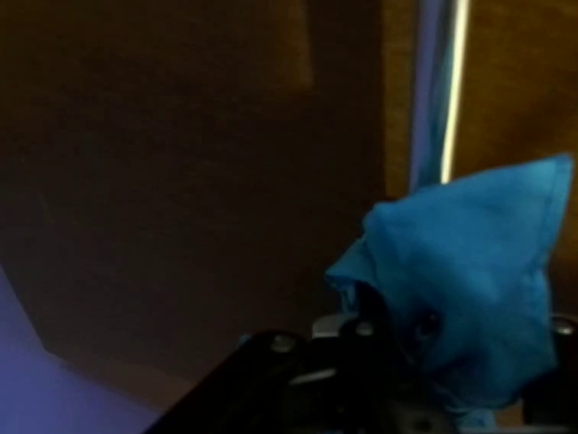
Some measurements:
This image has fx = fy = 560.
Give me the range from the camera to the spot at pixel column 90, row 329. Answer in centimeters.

36.2 cm

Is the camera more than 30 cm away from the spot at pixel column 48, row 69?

Nope

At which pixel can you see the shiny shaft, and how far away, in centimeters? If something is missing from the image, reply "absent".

column 455, row 76, 13.9 cm

